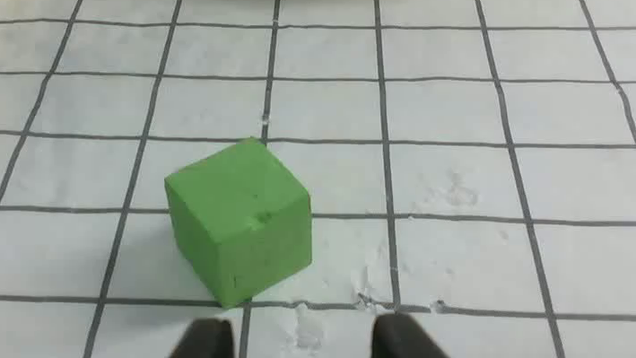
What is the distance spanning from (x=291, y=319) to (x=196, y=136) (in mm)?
98

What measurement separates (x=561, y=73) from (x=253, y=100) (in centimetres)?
13.4

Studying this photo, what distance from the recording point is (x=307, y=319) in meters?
0.264

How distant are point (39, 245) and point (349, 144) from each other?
12.4 centimetres

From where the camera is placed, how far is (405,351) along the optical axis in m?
0.102

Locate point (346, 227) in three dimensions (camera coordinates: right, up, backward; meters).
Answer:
(0.010, -0.017, -0.292)

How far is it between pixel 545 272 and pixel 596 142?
74mm

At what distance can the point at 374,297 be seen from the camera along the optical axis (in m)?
0.270

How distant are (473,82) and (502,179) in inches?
2.35

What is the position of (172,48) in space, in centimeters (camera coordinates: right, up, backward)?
(-6.7, 6.0, -37.0)

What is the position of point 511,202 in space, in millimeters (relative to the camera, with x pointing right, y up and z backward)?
(71, -8, -303)

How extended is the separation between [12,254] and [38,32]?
5.50 inches

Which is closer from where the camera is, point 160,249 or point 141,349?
point 141,349

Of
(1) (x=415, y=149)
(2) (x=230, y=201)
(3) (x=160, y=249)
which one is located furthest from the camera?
(1) (x=415, y=149)

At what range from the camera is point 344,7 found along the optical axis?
396 mm

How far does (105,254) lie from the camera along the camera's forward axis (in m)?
0.282

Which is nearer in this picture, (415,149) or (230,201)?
(230,201)

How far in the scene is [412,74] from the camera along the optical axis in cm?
35.8

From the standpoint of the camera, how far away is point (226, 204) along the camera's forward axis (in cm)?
25.0

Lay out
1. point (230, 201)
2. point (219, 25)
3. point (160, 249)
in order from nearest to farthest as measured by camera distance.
1. point (230, 201)
2. point (160, 249)
3. point (219, 25)

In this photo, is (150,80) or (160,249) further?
(150,80)

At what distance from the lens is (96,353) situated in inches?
9.97

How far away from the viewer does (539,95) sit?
1.141 feet
